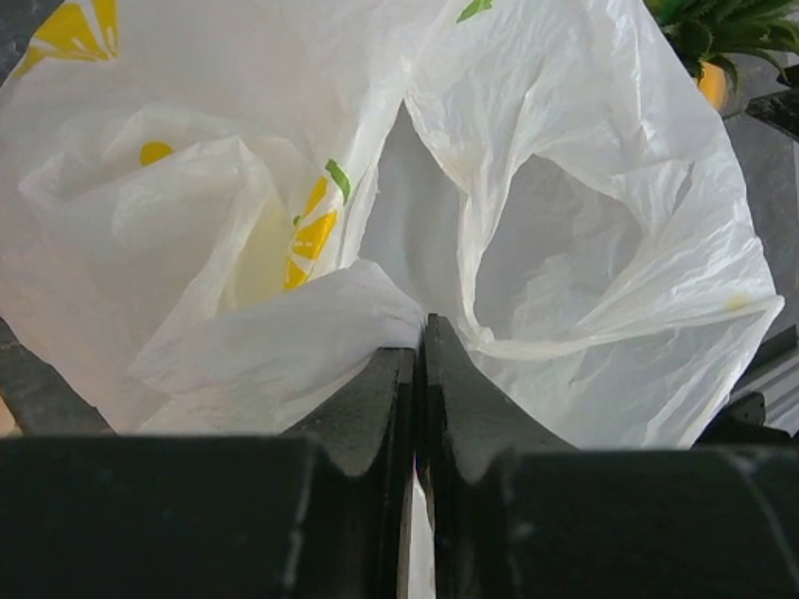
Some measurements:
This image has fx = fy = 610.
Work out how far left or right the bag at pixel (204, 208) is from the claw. left by 75 millimeters
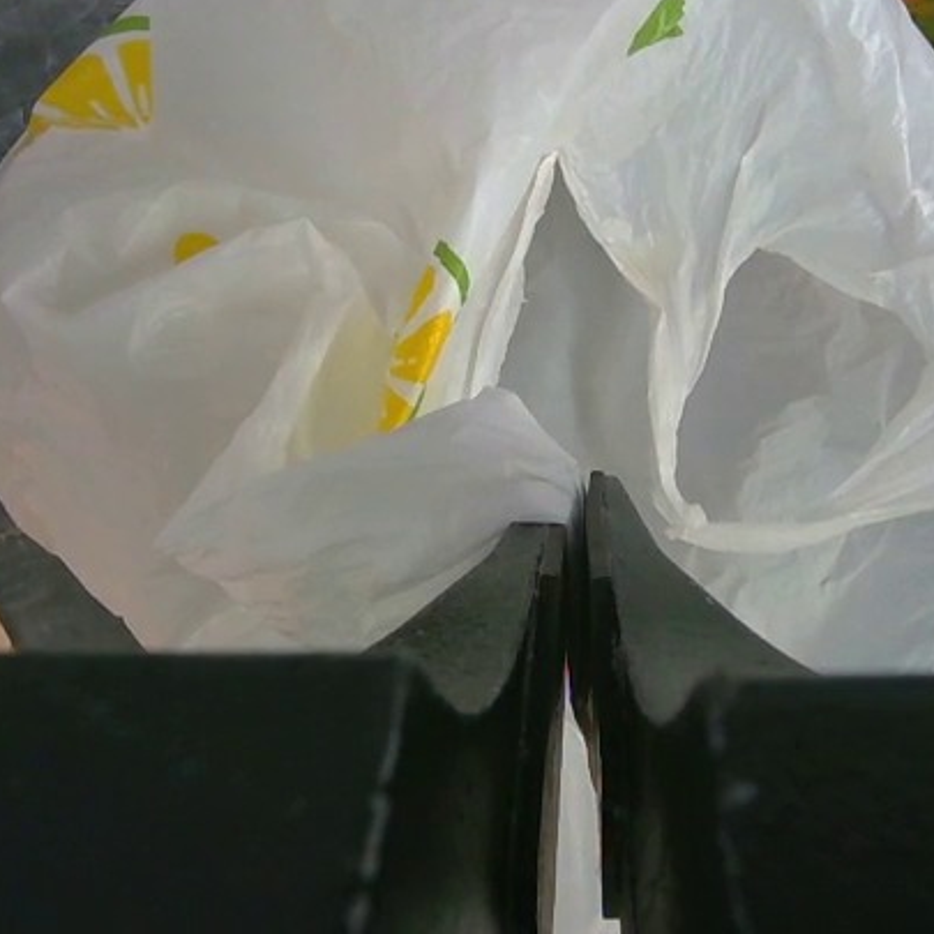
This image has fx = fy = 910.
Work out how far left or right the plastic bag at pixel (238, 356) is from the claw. left by 78 millimeters
